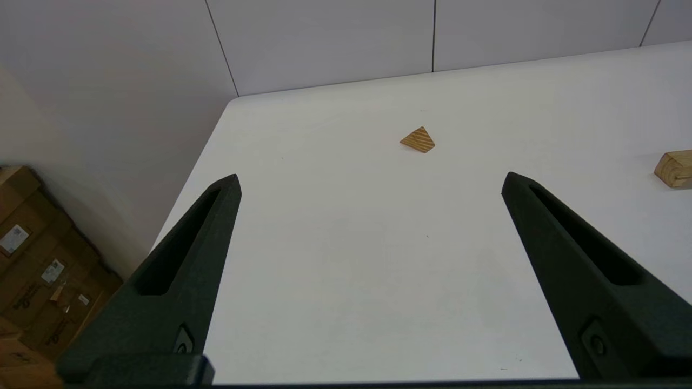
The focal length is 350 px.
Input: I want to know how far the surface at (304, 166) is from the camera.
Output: Its depth is about 50.2 centimeters.
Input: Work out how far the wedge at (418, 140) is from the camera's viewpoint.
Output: Around 51.7 centimeters.
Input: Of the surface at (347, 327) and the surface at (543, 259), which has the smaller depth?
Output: The surface at (543, 259).
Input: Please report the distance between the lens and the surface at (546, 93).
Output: Maybe 58.4 centimeters.
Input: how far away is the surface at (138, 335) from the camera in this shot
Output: 6.2 centimeters from the camera.
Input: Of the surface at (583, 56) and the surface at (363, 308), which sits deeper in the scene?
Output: the surface at (583, 56)
